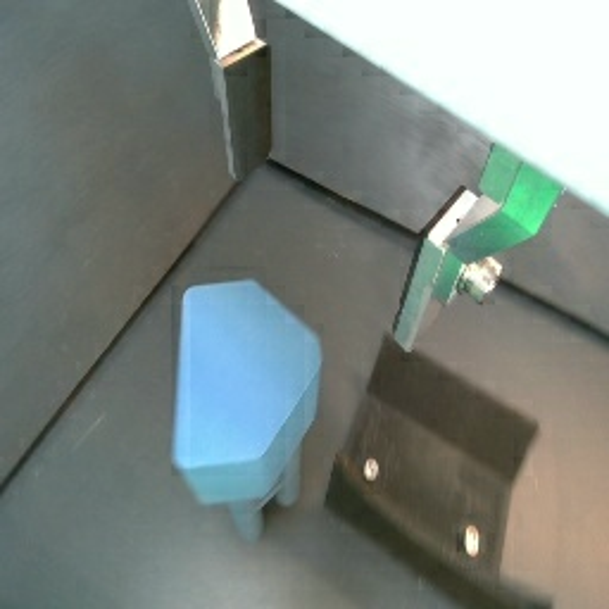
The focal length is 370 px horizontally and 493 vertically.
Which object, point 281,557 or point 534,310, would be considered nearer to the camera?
point 281,557

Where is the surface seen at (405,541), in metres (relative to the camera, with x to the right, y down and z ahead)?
(0.066, 0.107, 0.225)

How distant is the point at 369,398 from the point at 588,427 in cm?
18.1

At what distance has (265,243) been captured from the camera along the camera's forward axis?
1.265ft

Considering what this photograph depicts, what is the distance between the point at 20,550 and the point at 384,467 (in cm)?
26.1

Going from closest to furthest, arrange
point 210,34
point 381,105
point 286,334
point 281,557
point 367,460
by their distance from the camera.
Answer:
point 210,34
point 286,334
point 281,557
point 367,460
point 381,105

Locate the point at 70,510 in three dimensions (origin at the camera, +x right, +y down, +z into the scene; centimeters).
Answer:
(-16.5, 11.1, 26.8)

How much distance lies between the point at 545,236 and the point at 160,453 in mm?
364

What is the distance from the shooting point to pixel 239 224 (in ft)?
1.30

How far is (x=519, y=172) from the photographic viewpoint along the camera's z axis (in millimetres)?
90

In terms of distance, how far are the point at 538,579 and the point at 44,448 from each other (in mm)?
369

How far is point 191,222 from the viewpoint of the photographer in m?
0.38

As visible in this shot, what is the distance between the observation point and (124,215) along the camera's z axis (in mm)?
334

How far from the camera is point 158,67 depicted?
35.8 cm

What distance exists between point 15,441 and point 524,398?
0.41m

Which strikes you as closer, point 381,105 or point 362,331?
point 362,331

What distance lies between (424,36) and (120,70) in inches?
13.64

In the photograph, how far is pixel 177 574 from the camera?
0.25 m

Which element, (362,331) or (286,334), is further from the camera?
(362,331)

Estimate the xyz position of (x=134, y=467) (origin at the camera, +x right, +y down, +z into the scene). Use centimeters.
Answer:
(-12.4, 9.2, 28.2)

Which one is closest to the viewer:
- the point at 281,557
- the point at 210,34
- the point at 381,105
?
the point at 210,34

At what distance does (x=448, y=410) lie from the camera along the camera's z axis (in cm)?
28.5

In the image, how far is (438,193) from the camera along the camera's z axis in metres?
0.37
